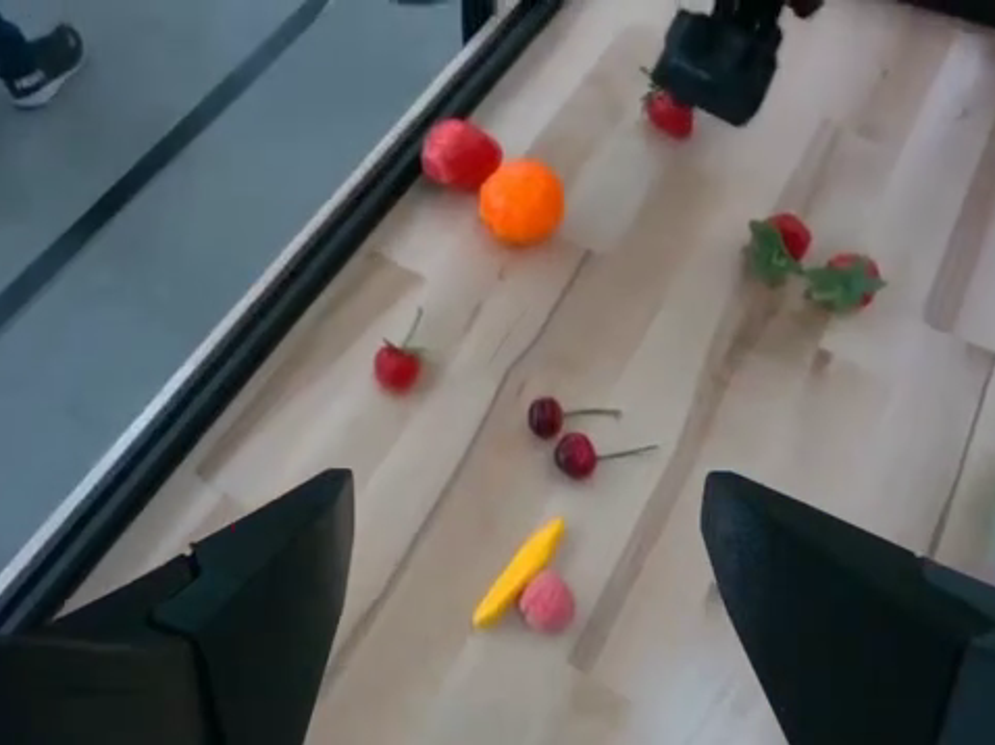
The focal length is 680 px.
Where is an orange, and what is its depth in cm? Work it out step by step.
Position in the image: (521, 204)
Edges: (521, 161), (521, 246)
Size in pixels = 246 - 161 = 85 px
Real size ~ 5.1 cm
Distance = focal length * real size / size in pixels = 680 * 5.1 / 85 = 40.8 cm
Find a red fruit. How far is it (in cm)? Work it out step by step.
Position in the image: (461, 152)
Edges: (431, 131), (484, 178)
Size in pixels = sqrt((484 - 431)**2 + (178 - 131)**2) = 71 px
Real size ~ 4.4 cm
Distance = focal length * real size / size in pixels = 680 * 4.4 / 71 = 42.1 cm
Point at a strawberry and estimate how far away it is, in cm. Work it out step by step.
Position in the image: (846, 284)
Edges: (846, 254), (846, 311)
Size in pixels = 311 - 254 = 57 px
Real size ~ 3.1 cm
Distance = focal length * real size / size in pixels = 680 * 3.1 / 57 = 37.0 cm
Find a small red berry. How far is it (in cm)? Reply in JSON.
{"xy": [544, 408], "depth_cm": 35.6}
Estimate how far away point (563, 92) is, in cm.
48.7
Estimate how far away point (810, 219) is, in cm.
42.3
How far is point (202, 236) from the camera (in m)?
1.547
